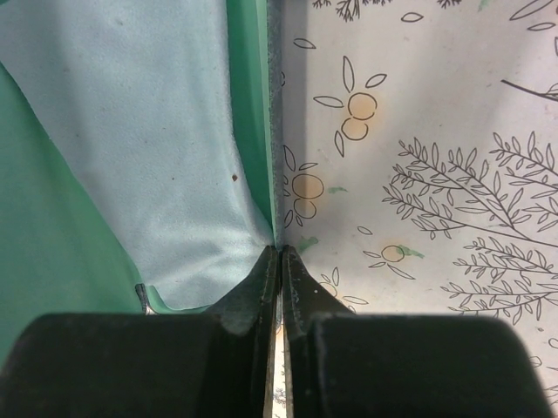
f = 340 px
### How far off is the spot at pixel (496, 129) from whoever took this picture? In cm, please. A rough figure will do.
approx. 10 centimetres

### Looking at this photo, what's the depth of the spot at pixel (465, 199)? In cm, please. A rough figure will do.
approx. 12 centimetres

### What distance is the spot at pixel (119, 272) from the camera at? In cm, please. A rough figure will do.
approx. 19 centimetres

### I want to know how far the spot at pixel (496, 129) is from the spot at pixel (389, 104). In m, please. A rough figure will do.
approx. 0.03 metres

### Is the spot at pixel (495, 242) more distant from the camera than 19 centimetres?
no

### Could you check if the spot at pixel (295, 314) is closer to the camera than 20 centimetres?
yes

